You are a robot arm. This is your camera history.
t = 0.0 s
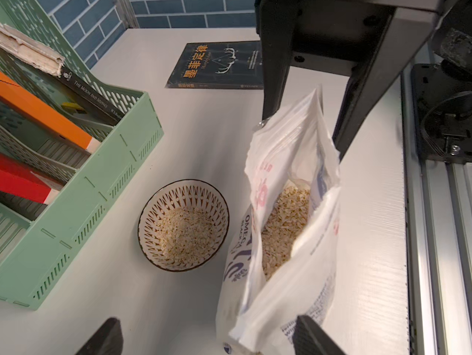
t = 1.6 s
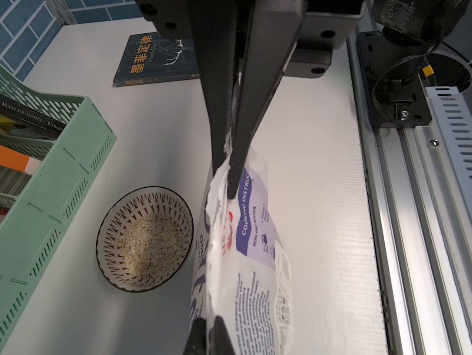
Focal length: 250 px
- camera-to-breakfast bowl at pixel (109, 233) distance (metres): 0.277
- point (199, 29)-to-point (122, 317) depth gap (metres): 0.172
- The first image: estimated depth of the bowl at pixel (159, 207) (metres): 0.319
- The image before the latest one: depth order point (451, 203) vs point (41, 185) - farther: point (451, 203)
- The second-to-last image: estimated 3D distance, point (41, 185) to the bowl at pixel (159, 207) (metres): 0.140
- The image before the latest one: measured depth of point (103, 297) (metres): 0.304
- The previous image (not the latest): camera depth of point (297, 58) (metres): 0.166
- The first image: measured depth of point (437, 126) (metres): 0.391
